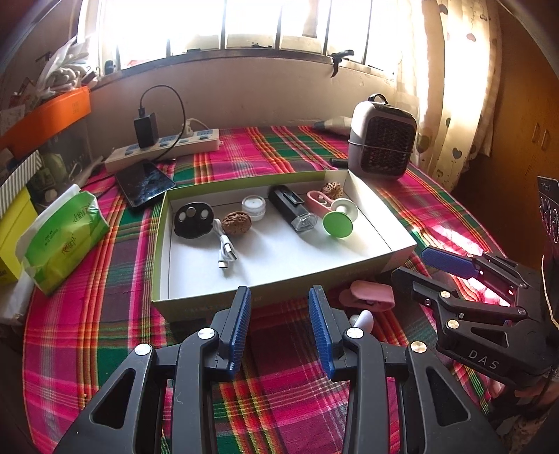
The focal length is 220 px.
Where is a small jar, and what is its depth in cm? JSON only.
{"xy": [254, 207], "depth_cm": 23.3}
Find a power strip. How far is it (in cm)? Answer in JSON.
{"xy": [162, 146], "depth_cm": 35.1}
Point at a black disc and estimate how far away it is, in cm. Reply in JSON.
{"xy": [193, 220], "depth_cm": 21.4}
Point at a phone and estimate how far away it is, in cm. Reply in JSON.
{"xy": [145, 183], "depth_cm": 28.0}
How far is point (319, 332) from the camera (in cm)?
8.6
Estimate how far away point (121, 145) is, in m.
0.424
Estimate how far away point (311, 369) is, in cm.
13.8
